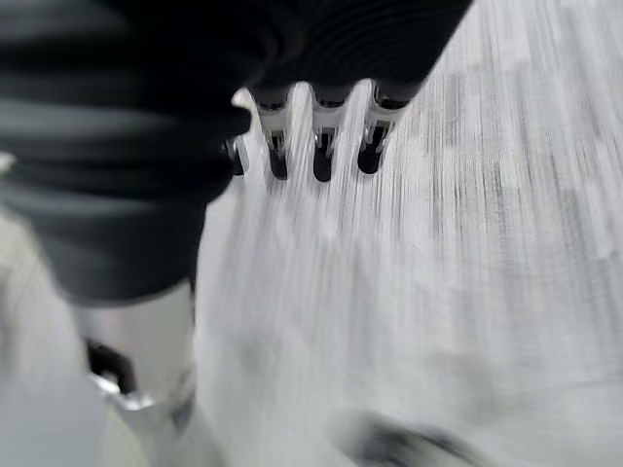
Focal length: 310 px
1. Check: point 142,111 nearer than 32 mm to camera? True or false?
false
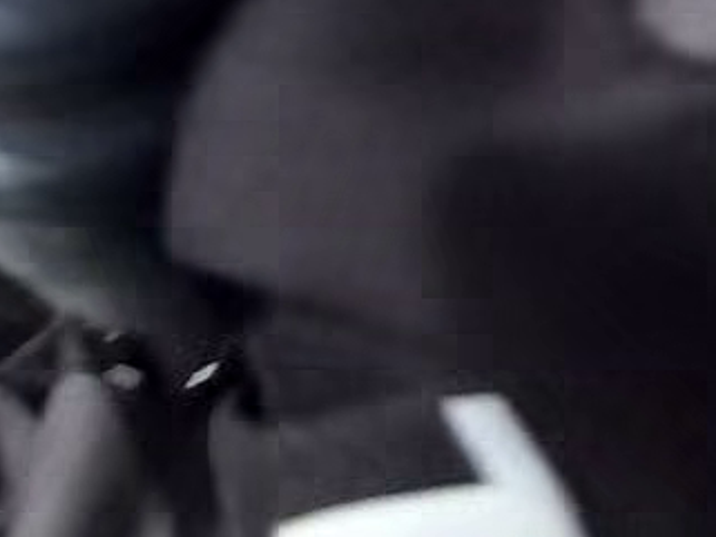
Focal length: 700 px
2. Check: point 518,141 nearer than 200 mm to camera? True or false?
true
